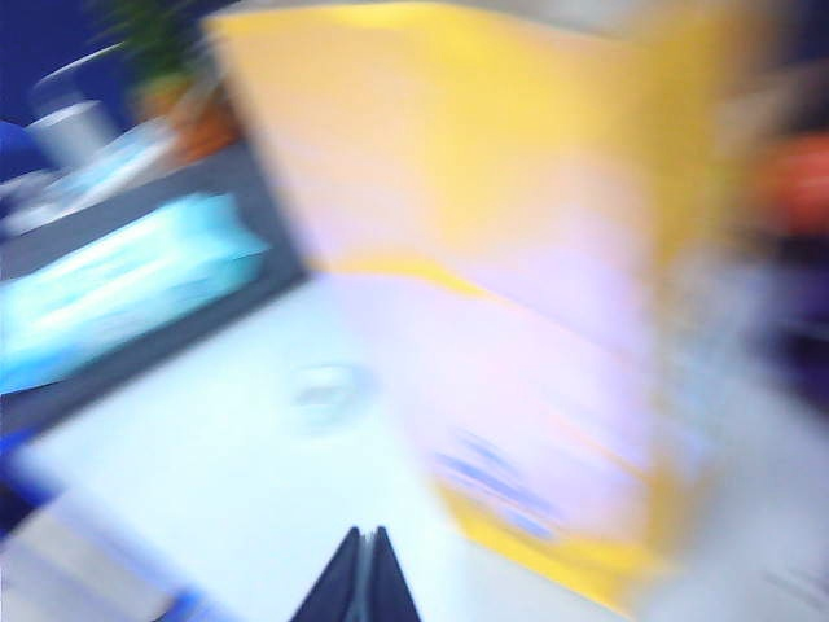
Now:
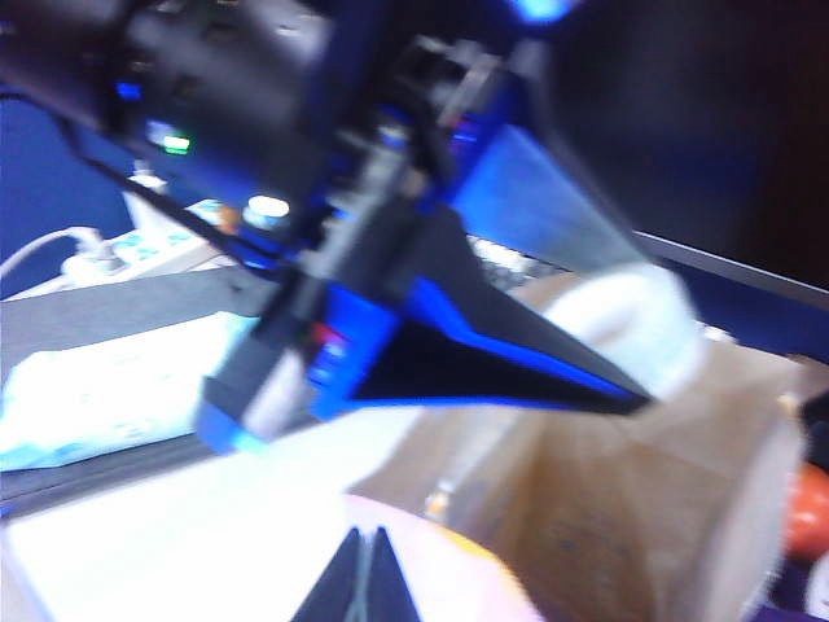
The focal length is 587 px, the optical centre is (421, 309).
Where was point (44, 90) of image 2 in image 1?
out of view
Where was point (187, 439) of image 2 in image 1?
[190, 320]
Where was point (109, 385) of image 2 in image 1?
[92, 285]
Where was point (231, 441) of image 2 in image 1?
moved
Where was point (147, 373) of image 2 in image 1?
[127, 264]
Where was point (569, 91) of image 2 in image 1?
out of view
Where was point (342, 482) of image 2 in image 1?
[361, 315]
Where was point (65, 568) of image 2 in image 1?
[101, 467]
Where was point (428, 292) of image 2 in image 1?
moved
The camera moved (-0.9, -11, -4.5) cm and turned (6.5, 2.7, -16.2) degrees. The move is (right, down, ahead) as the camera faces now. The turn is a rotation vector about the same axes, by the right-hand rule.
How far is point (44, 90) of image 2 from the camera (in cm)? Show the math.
In image 1: out of view, so can't triangulate
Estimated depth ≈ 14.2 cm
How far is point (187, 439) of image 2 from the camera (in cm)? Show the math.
In image 1: (190, 320)
Lens distortion: small
Corrected for the turn = (190, 320) rotated by (-6.5, -2.7, 16.2) degrees = (154, 316)
Parallax in y = 316 - 439 = -123 px
Pixels from centre = 316 - 309 = 7 px
Depth = (focal length × move down - pixels from centre × move ahead) / parallax = (587 × (-11) - 7 × (-4.5)) / (-123) = (-6457 - (-31.5)) / (-123) = -6425.5 / (-123) = 52.2 cm
